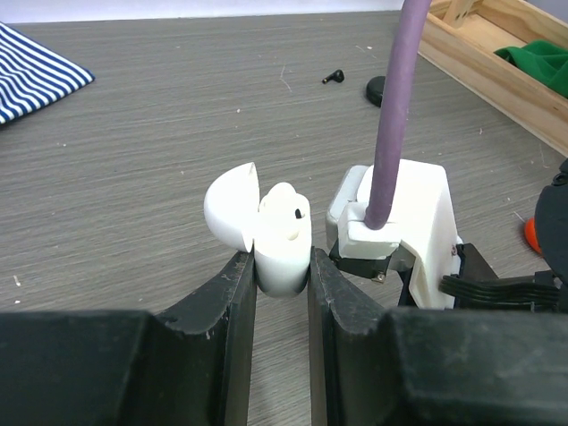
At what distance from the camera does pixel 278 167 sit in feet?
1.209

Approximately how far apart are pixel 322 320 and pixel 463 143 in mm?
430

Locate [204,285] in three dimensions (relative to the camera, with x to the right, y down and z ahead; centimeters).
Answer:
(-2.2, 2.0, 9.8)

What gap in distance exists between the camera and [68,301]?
0.261 m

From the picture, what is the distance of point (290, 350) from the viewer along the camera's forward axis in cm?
26.5

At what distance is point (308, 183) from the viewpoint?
0.363 metres

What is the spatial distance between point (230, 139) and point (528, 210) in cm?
34.0

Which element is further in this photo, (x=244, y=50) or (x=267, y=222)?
(x=244, y=50)

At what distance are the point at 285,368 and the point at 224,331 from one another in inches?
8.26

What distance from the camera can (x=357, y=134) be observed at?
41.8cm

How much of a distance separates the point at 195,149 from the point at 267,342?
21.0 cm

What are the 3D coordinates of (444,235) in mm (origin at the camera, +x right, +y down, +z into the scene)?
(72, 10, 158)

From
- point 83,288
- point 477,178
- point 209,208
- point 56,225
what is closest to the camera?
point 209,208

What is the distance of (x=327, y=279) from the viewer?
104 millimetres

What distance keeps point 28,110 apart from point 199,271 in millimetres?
250

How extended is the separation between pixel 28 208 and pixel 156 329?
33.2cm

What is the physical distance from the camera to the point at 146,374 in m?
0.039

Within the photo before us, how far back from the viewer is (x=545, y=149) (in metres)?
0.457

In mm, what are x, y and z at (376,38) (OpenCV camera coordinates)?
(146, -277, 554)

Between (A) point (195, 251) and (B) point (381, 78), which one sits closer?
(A) point (195, 251)

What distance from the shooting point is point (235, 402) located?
85 millimetres

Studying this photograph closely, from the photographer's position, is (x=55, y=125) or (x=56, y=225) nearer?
(x=56, y=225)

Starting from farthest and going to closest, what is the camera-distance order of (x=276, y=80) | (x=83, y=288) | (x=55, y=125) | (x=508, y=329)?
(x=276, y=80), (x=55, y=125), (x=83, y=288), (x=508, y=329)
